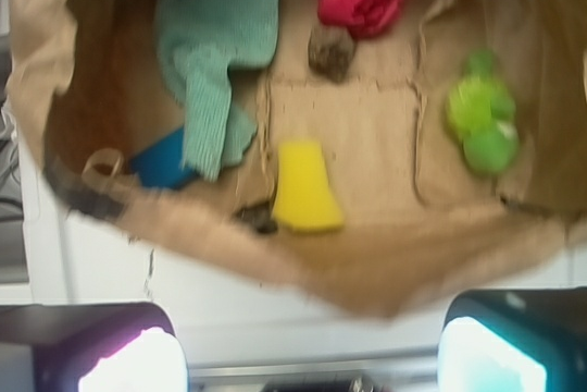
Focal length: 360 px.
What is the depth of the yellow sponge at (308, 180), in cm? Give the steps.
Physical span ≈ 6.0 cm
Edge pixels: (308, 139), (308, 232)
Apparent span = 232 - 139 = 93 px
Depth = focal length · physical span / apparent span = 360 · 6.0 / 93 = 23.2 cm
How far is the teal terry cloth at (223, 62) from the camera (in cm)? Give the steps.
Physical span ≈ 7.2 cm
Edge pixels: (157, 55), (262, 67)
Apparent span = √((262 - 157)² + (67 - 55)²) = 106 px
Depth = focal length · physical span / apparent span = 360 · 7.2 / 106 = 24.5 cm
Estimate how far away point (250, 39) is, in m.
0.24
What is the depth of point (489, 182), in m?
0.25
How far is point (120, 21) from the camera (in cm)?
23.9
